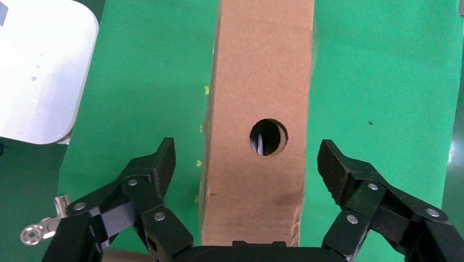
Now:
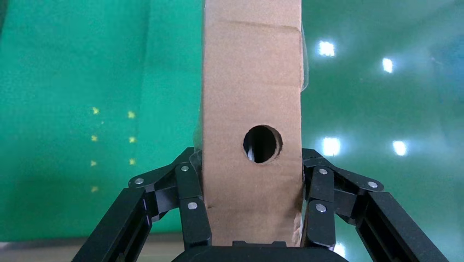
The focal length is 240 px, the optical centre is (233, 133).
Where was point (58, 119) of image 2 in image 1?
[160, 96]
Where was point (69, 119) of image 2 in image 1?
[173, 96]
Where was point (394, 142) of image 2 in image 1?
out of view
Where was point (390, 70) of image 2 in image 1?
out of view
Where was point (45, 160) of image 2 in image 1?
[142, 147]
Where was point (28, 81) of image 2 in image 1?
[131, 43]
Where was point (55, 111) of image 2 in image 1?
[157, 84]
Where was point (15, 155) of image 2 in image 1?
[112, 137]
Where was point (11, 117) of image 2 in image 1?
[111, 88]
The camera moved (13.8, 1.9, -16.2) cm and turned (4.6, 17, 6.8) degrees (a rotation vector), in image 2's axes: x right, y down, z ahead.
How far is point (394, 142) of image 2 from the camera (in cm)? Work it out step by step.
Same point in image 1: out of view, so can't triangulate
Estimated depth ~ 78.1 cm
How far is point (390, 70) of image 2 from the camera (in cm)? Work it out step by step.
Same point in image 1: out of view, so can't triangulate
Estimated depth ~ 83.0 cm
